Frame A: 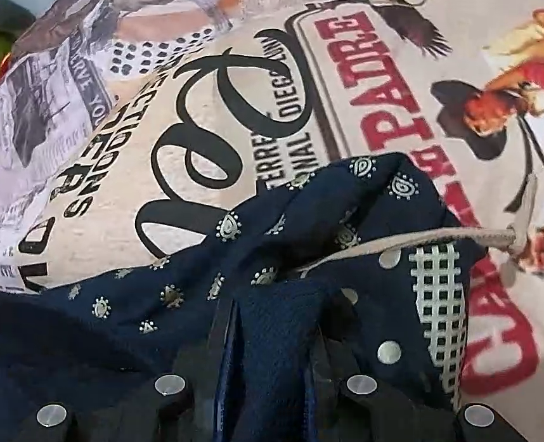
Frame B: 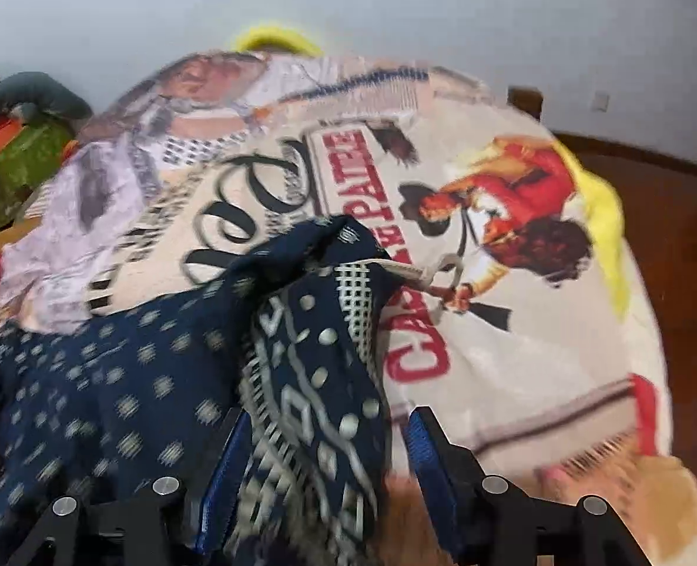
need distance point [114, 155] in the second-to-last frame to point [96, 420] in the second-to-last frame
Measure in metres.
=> 0.193
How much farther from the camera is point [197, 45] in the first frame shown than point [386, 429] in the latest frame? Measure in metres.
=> 0.186
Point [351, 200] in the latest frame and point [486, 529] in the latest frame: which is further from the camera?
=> point [351, 200] in the latest frame
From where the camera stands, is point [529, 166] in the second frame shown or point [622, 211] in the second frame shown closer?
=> point [529, 166] in the second frame shown
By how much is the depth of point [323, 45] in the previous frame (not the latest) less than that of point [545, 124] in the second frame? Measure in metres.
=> 1.001
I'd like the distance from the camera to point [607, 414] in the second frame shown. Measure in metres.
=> 0.152
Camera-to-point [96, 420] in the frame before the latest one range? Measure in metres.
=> 0.069
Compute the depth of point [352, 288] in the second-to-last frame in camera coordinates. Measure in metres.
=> 0.115
